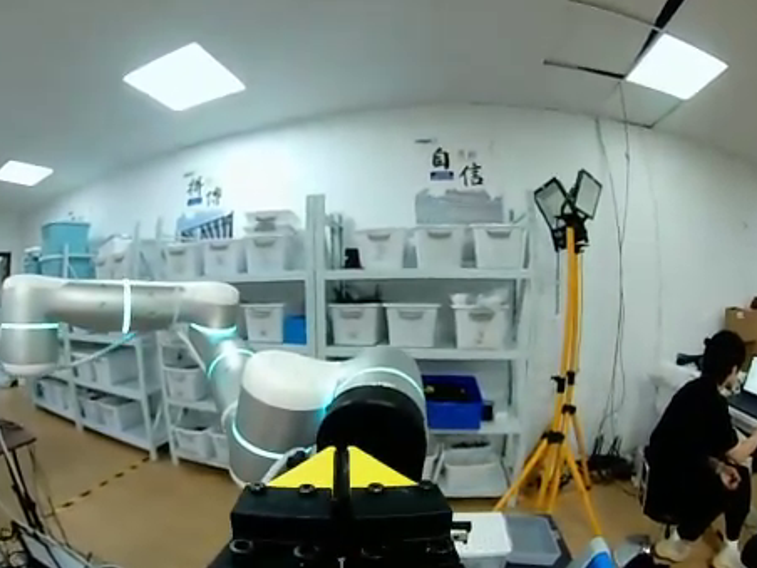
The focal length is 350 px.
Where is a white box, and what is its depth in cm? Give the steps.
Position in the image: (412, 320)
Edges: (387, 325), (436, 325)
Size in the image = 436 − 387 = 49 px
Real size ≈ 25.5 cm
Depth = focal length × real size / size in the image = 350 × 25.5 / 49 = 182.1 cm
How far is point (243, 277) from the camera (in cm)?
203.7
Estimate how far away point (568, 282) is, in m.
1.509
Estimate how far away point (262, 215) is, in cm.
203.4
